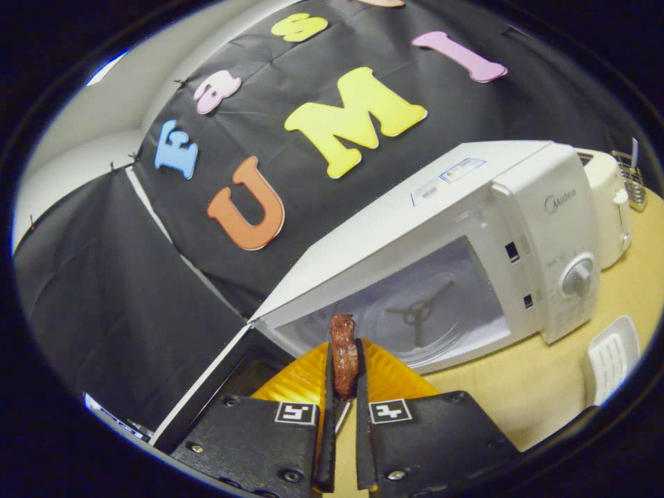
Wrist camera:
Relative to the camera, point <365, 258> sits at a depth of 19.2 cm.
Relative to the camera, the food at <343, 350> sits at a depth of 10.8 cm.
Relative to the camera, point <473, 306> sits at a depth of 28.1 cm.
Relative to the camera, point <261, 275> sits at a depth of 81.4 cm.
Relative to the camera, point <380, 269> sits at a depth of 19.2 cm.
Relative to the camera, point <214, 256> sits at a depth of 82.8 cm.
